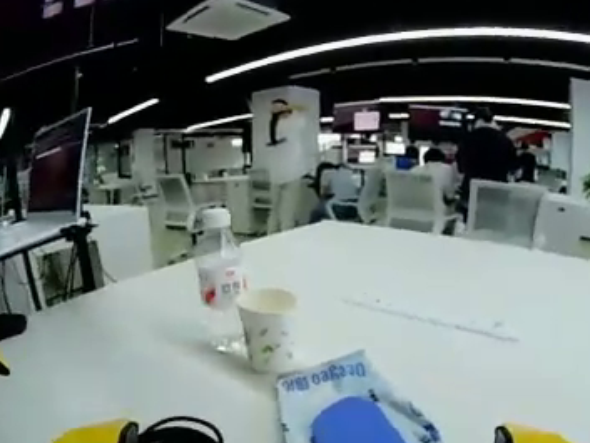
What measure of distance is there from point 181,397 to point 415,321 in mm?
342

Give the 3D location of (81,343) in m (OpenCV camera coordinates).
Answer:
(-0.327, 0.171, 0.440)

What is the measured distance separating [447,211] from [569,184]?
340.2cm

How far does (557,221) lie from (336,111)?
8.372 feet

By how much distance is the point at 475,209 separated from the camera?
5.911ft

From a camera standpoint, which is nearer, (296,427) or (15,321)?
(296,427)

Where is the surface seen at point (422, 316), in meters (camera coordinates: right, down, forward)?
(0.194, 0.142, 0.500)

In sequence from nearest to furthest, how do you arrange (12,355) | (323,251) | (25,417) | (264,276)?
(25,417)
(12,355)
(264,276)
(323,251)

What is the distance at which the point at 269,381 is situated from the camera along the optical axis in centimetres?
35.9

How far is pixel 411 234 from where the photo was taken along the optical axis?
104.9cm

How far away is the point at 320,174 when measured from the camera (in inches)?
140.84

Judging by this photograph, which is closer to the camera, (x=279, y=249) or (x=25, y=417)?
(x=25, y=417)

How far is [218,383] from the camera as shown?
14.03 inches

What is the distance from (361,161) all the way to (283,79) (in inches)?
107.71

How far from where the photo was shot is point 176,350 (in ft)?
1.41

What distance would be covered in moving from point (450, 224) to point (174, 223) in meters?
2.57

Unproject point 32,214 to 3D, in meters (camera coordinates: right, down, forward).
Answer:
(-0.713, -0.049, 0.770)

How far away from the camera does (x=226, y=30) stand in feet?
11.26

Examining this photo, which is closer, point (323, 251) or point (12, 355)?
point (12, 355)

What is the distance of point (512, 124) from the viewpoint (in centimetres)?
505.8

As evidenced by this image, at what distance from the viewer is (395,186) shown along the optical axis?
110.66 inches

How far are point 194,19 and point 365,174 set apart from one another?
91.58 inches

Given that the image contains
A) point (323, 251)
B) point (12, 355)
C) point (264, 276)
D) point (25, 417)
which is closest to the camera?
point (25, 417)
